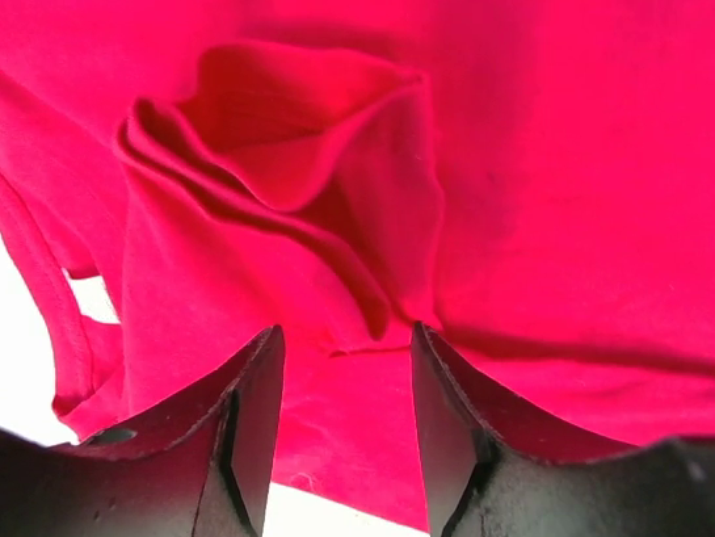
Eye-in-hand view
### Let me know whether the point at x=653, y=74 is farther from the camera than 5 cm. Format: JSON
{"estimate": true}

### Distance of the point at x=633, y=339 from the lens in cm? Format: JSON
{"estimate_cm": 15}

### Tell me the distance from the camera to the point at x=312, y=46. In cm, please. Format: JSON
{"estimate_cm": 14}

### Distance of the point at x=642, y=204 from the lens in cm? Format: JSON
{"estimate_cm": 13}

